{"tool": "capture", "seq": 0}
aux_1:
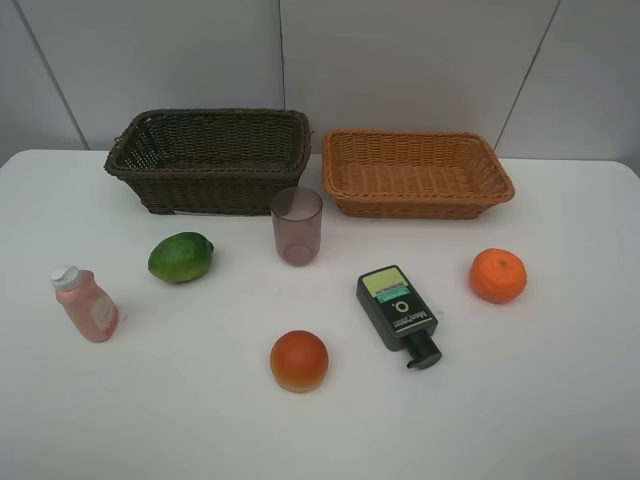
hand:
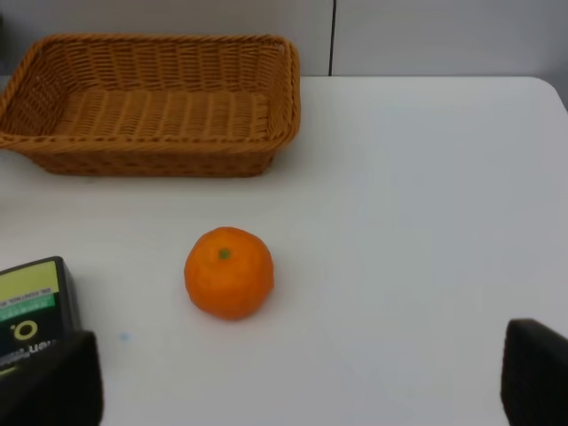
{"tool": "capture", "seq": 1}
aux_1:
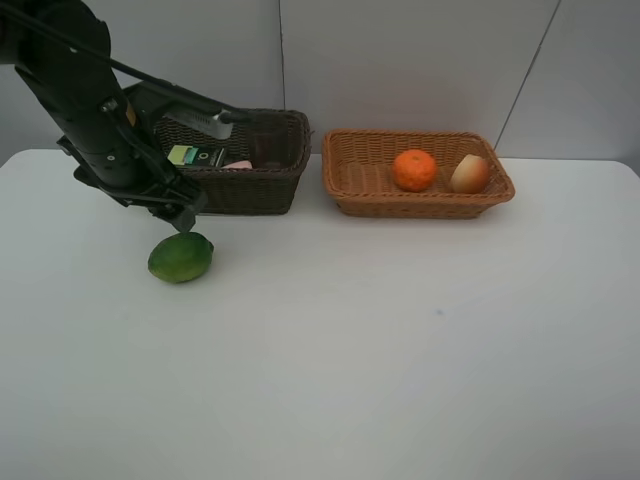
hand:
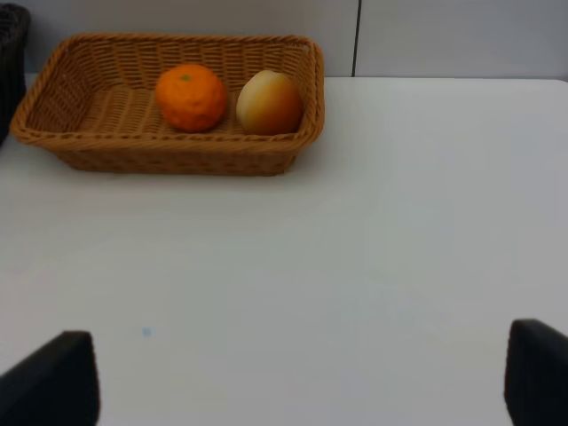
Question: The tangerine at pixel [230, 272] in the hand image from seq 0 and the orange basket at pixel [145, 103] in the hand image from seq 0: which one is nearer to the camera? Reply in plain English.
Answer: In the comparison between the tangerine at pixel [230, 272] in the hand image from seq 0 and the orange basket at pixel [145, 103] in the hand image from seq 0, the closer to the camera is the tangerine.

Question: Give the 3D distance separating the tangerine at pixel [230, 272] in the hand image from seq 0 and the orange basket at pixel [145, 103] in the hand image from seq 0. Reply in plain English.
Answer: The orange basket at pixel [145, 103] in the hand image from seq 0 lies at a distance from the tangerine at pixel [230, 272] in the hand image from seq 0 of about 32 centimetres.

